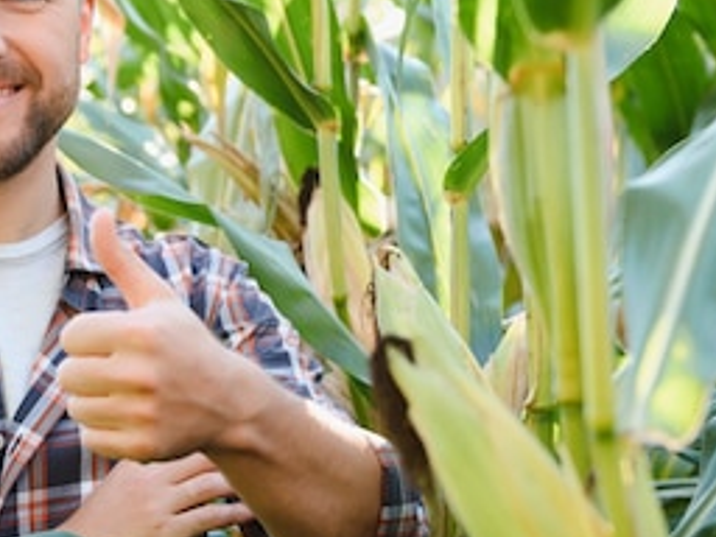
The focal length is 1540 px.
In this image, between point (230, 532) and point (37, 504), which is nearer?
point (37, 504)

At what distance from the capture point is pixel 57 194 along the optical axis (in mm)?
1277

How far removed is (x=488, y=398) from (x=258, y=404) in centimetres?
38

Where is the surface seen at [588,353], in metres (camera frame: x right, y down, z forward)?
(0.08, 0.03, 0.51)

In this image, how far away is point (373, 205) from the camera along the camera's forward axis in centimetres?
132

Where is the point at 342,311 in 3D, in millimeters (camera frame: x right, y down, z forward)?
(-11, 31, 1091)

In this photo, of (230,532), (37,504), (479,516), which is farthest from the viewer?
(230,532)

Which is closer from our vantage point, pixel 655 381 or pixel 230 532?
pixel 655 381

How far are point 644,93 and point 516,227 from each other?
0.91 metres

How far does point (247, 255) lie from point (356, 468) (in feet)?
0.54

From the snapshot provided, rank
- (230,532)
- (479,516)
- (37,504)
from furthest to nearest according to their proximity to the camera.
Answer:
(230,532), (37,504), (479,516)

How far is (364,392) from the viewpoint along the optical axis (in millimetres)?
1139

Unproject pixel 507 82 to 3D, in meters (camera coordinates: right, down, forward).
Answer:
(0.05, -0.06, 0.55)

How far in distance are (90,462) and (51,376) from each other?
0.07 m

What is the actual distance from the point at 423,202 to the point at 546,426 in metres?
0.26

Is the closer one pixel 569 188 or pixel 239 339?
pixel 569 188

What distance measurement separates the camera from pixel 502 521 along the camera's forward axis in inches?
19.9

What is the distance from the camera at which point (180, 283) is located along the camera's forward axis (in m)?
1.24

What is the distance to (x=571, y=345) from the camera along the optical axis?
529mm

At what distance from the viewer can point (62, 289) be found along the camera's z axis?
1204mm

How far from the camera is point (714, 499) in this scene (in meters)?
0.77

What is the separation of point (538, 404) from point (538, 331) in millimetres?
46

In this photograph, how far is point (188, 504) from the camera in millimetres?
1026
